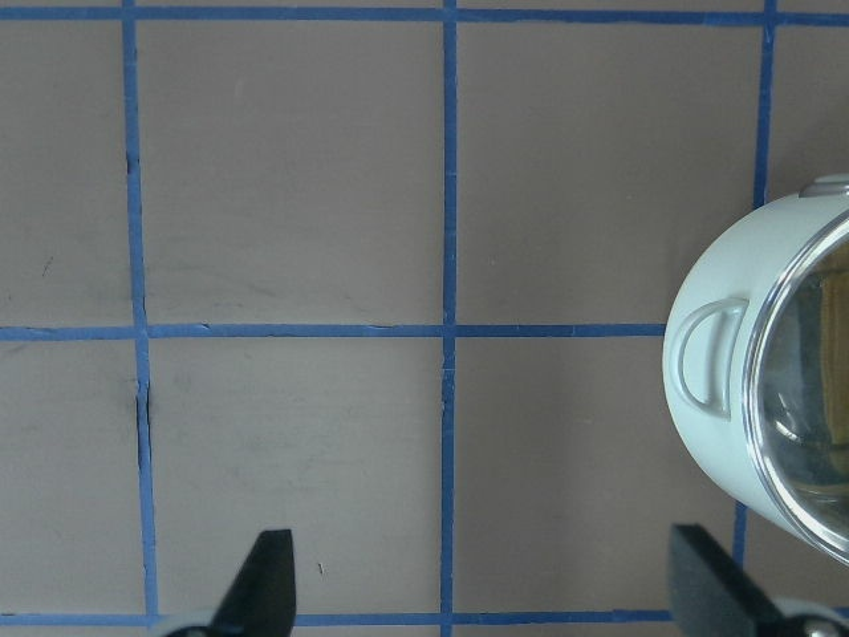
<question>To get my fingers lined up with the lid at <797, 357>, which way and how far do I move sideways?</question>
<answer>26 cm to the right</answer>
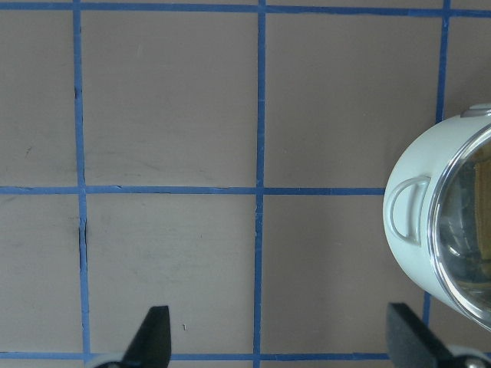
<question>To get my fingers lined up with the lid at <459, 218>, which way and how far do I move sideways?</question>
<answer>26 cm to the right</answer>
